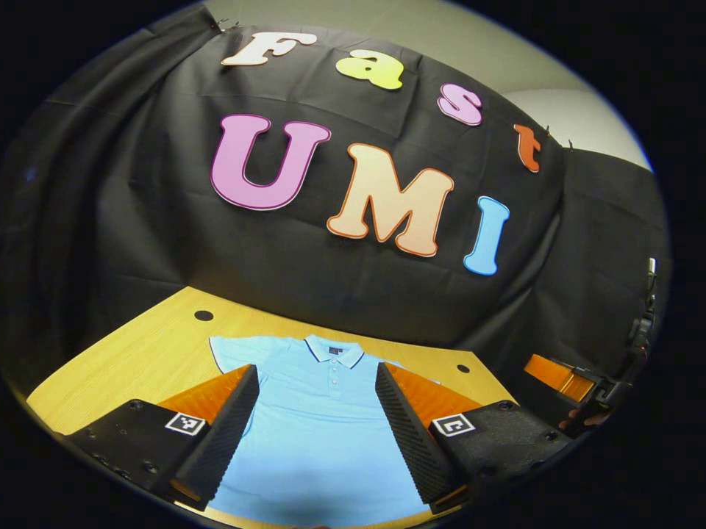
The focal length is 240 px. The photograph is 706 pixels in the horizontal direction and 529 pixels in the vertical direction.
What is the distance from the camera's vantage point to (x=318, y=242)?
0.627 metres

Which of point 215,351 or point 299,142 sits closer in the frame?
point 215,351

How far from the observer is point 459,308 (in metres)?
0.724

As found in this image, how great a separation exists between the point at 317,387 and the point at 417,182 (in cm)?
64.2

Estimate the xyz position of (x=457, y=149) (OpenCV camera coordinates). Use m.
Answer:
(0.351, -0.417, 0.621)

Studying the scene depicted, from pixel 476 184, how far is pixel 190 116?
931 mm

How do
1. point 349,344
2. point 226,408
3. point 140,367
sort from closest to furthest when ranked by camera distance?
point 226,408 → point 140,367 → point 349,344

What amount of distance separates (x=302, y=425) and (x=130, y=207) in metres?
0.833

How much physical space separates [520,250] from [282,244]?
0.819 metres

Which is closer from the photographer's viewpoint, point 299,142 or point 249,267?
point 299,142

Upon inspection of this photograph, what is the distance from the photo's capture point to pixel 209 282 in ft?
2.057

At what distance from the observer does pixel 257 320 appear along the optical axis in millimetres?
606

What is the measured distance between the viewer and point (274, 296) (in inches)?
25.80

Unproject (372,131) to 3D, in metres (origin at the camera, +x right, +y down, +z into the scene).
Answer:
(0.069, -0.432, 0.573)

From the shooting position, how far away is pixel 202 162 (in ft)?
1.674

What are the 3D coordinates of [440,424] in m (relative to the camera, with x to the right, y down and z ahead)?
(0.038, 0.071, 0.069)

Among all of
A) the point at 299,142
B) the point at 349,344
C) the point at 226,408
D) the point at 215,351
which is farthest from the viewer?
the point at 349,344

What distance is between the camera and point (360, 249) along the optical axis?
2.109ft

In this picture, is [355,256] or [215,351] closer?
[215,351]

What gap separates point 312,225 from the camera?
0.613m

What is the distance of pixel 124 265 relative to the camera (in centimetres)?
50.5

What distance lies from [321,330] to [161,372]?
465 millimetres

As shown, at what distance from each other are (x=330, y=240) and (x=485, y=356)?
32.22 inches
